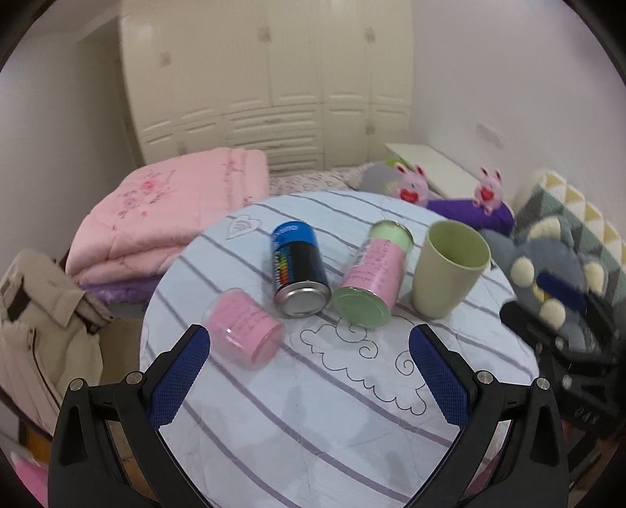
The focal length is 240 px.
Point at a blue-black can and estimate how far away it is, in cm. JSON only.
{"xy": [297, 270], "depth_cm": 25.4}
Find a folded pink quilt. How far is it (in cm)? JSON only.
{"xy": [164, 219], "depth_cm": 74.6}
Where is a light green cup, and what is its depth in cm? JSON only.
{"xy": [448, 270], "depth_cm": 20.0}
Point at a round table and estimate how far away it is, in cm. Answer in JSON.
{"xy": [313, 422], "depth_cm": 18.4}
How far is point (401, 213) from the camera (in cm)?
42.5
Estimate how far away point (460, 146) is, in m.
1.207
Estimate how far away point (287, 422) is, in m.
0.185
